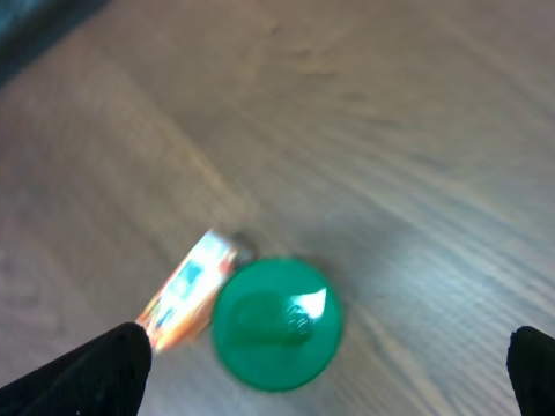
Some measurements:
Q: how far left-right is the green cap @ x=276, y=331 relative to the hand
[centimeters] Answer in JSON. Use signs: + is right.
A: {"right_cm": -2.7}
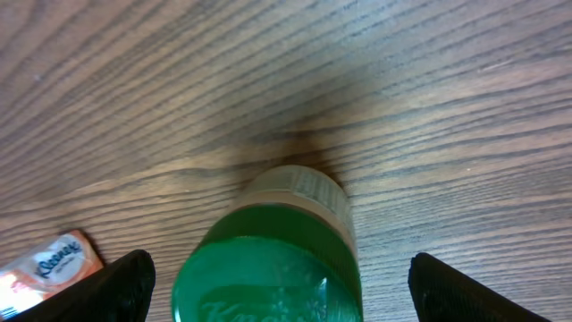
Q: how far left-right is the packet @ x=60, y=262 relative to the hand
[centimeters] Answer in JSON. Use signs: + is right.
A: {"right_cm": -14.0}
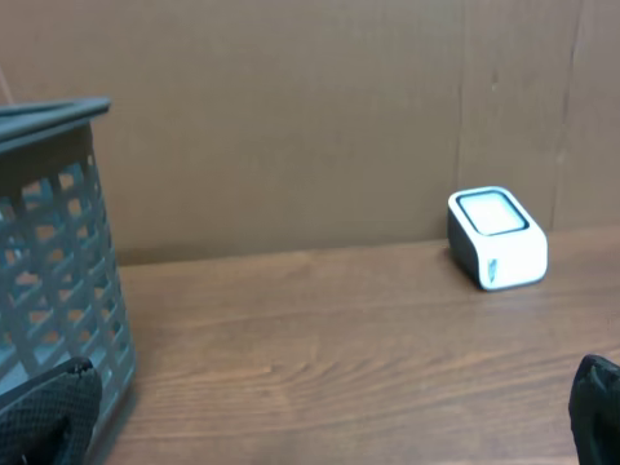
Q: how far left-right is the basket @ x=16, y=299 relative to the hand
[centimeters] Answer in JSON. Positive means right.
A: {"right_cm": -18.0}
